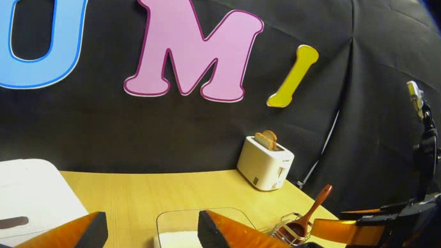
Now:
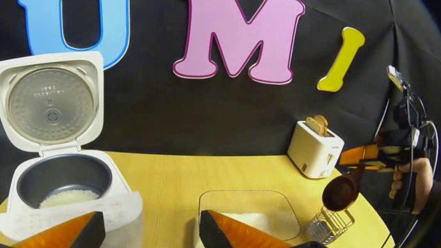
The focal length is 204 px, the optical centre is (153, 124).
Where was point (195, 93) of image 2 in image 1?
[145, 110]
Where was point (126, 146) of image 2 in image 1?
[72, 165]
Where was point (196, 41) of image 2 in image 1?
[150, 57]
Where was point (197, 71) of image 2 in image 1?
[149, 89]
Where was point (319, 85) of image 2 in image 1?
[269, 102]
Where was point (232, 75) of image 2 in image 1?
[184, 93]
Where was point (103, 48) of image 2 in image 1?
[51, 60]
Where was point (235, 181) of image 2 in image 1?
[187, 198]
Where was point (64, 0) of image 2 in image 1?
[18, 4]
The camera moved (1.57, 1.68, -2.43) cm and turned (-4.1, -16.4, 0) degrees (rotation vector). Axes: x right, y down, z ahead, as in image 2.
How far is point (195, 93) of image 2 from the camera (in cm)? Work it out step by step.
In image 1: (145, 110)
Lens distortion: too large to triangulate
Depth ~ 55.7 cm
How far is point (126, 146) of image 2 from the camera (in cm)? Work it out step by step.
In image 1: (72, 165)
Lens distortion: too large to triangulate
Depth ~ 70.0 cm
